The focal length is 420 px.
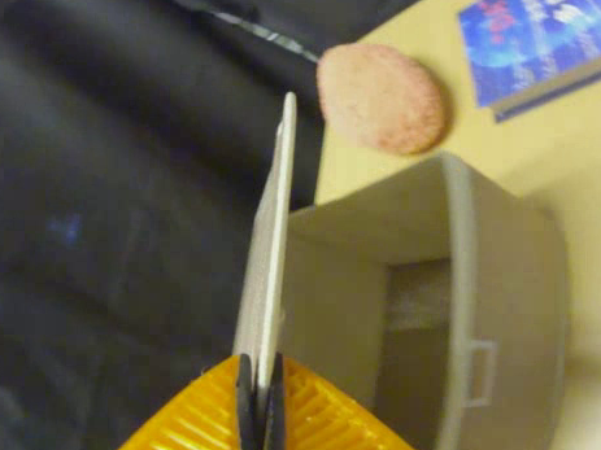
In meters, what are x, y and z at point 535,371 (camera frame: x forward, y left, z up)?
(0.229, -0.152, -0.110)

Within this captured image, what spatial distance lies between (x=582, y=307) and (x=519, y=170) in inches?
6.47

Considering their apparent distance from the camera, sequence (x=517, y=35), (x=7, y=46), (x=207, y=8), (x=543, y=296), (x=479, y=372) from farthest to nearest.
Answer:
(x=207, y=8) > (x=7, y=46) > (x=517, y=35) > (x=543, y=296) > (x=479, y=372)

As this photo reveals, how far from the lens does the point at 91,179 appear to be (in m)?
0.595

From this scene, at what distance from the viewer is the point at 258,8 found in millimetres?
728

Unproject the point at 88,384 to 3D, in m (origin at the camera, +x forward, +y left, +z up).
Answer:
(0.553, 0.315, -0.288)

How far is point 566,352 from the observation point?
0.280 metres

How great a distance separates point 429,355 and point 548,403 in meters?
0.148

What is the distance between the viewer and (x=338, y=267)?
408mm

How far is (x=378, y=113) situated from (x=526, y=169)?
0.583 feet

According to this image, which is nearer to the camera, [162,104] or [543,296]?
[543,296]

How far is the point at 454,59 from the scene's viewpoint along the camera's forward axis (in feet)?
1.606

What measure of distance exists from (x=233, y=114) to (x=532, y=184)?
1.786 ft

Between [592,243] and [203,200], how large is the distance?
57.3cm

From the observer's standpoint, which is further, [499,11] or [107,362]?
[107,362]

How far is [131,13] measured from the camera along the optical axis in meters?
0.631

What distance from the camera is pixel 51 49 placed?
559mm

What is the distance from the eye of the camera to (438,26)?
20.99 inches

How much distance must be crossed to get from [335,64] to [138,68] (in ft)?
1.190

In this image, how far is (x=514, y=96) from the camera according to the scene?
35.9 centimetres

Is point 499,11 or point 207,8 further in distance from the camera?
point 207,8

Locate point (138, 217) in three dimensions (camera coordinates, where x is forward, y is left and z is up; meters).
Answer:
(0.632, 0.253, 0.012)

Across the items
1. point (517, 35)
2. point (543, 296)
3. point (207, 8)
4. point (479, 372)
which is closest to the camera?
point (479, 372)
